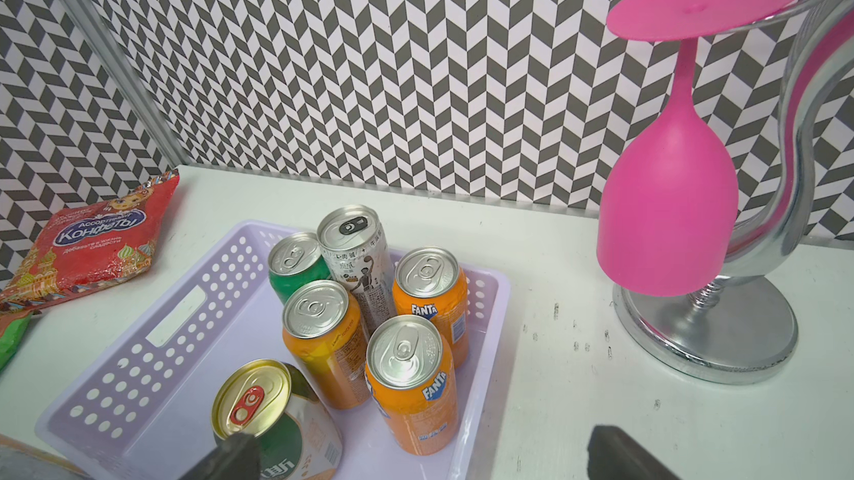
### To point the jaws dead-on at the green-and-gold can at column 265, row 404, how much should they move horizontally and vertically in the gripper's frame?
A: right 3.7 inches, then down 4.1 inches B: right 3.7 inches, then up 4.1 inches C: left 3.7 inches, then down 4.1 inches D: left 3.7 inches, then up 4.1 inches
C

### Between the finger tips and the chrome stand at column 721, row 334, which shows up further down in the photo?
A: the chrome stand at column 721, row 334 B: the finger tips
B

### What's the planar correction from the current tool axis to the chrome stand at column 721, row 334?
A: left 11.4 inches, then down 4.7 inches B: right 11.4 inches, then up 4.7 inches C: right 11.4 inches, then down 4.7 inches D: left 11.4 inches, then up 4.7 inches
C

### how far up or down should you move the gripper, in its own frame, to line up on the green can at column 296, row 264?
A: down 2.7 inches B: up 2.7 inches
A

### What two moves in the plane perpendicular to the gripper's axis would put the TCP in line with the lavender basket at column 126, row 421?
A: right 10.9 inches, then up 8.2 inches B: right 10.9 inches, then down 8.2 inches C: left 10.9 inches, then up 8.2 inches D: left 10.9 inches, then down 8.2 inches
D

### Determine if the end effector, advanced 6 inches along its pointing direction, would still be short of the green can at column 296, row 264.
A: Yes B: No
A

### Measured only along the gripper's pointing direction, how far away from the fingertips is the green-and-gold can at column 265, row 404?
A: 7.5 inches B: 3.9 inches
B

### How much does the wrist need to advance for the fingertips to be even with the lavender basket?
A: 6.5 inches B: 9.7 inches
A

